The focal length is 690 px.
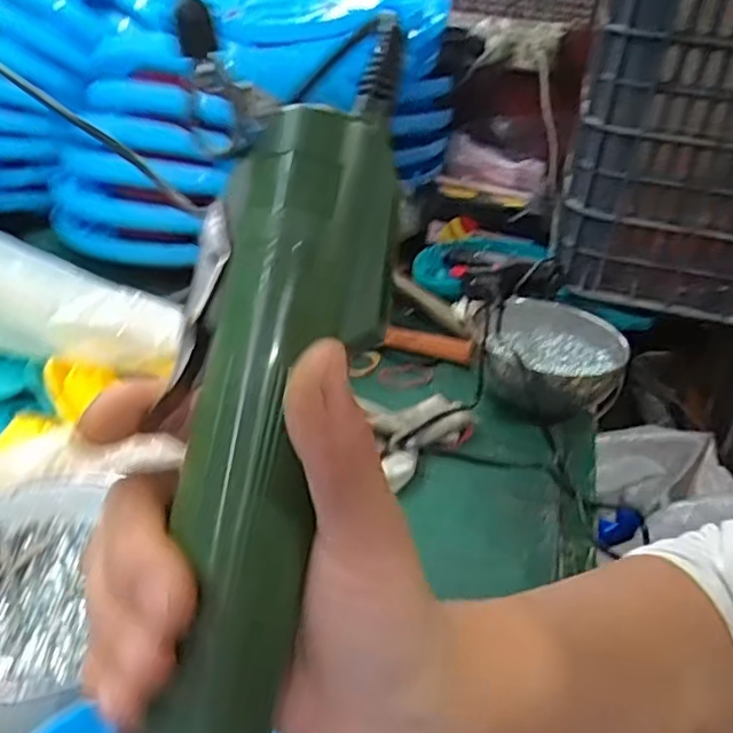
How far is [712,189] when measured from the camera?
634 mm

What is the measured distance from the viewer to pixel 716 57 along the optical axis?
0.565m

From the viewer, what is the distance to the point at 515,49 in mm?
921

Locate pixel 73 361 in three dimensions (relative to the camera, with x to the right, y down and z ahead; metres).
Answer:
(-0.210, -0.004, 0.498)

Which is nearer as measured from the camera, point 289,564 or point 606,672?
point 289,564

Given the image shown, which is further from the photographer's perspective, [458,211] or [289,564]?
[458,211]

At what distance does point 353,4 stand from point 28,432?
62.3 centimetres

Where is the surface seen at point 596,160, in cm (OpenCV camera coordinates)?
(21.9, -19.6, 66.3)

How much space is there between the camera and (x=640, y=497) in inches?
33.47

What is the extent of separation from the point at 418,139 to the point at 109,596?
810mm

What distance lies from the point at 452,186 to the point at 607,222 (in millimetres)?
245

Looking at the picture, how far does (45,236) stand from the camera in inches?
30.38

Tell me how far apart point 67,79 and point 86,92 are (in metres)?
0.028

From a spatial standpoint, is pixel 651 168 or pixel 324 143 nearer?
pixel 324 143

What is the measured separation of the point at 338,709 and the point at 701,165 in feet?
1.946

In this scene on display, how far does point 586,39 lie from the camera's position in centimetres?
87.6

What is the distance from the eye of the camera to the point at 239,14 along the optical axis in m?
0.826

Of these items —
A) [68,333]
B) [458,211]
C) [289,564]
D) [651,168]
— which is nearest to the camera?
[289,564]

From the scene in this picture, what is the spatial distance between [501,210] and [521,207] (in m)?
0.025

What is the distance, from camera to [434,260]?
32.68 inches

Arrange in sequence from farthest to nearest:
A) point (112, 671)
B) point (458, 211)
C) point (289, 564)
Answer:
1. point (458, 211)
2. point (289, 564)
3. point (112, 671)

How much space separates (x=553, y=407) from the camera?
0.611 meters

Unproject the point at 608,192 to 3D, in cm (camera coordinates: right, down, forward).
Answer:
(23.4, -16.8, 67.0)
